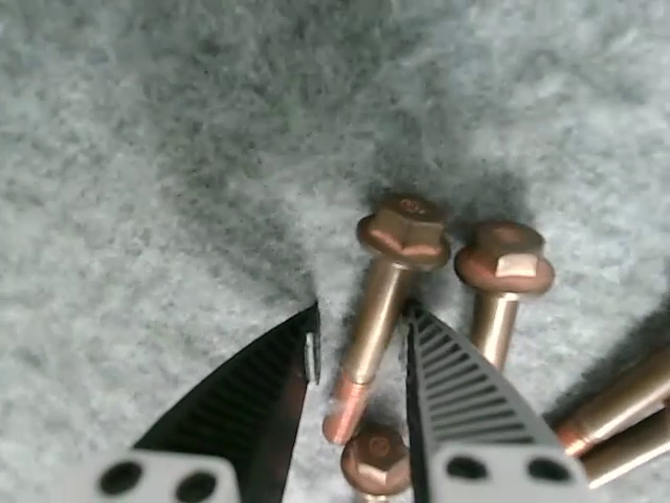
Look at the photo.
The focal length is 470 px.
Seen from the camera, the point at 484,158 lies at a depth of 98 millimeters.
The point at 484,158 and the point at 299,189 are 39 millimeters apart.
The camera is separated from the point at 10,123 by 98 millimeters.
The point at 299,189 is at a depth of 102 millimeters.
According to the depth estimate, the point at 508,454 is 74 millimeters from the camera.
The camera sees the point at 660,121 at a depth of 94 millimeters.
